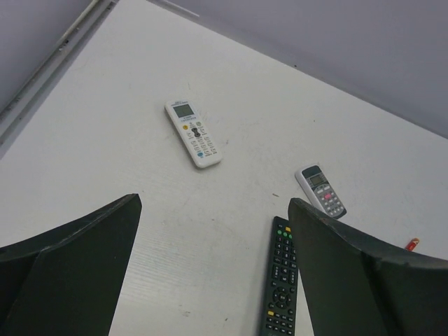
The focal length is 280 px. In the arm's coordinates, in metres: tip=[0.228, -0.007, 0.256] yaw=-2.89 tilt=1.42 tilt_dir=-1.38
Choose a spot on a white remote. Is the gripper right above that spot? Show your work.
White remote: pixel (204, 152)
Spot straight below the gripper: (153, 275)
Error right in the image ≈ 0.053 m
Error up in the image ≈ 0.185 m
Image right, in the arm's axes = (cos(yaw), sin(yaw)) = (cos(-2.89), sin(-2.89)) = (-0.969, -0.249)
Image up, in the arm's axes = (-sin(yaw), cos(yaw)) = (0.249, -0.969)
Move = error right × image right + error up × image up = 0.053 × (-0.969, -0.249) + 0.185 × (0.249, -0.969) = (-0.005, -0.192) m
New position = tip + move = (0.228, -0.007) + (-0.005, -0.192) = (0.223, -0.199) m
Length of the move = √((-0.005)² + (-0.192)²) = 0.192 m
Lined up (within 0.02 m)? 0.192 ≥ 0.02, so no
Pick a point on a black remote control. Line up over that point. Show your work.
Black remote control: pixel (277, 322)
Spot straight below the gripper: (153, 275)
Error right in the image ≈ 0.161 m
Error up in the image ≈ -0.051 m
Image right, in the arm's axes = (cos(yaw), sin(yaw)) = (cos(-2.89), sin(-2.89)) = (-0.969, -0.249)
Image up, in the arm's axes = (-sin(yaw), cos(yaw)) = (0.249, -0.969)
Move = error right × image right + error up × image up = 0.161 × (-0.969, -0.249) + (-0.051) × (0.249, -0.969) = (-0.169, 0.009) m
New position = tip + move = (0.228, -0.007) + (-0.169, 0.009) = (0.059, 0.002) m
Length of the move = √((-0.169)² + 0.009²) = 0.169 m
Lined up already (within 0.02 m)? 0.169 ≥ 0.02, so no
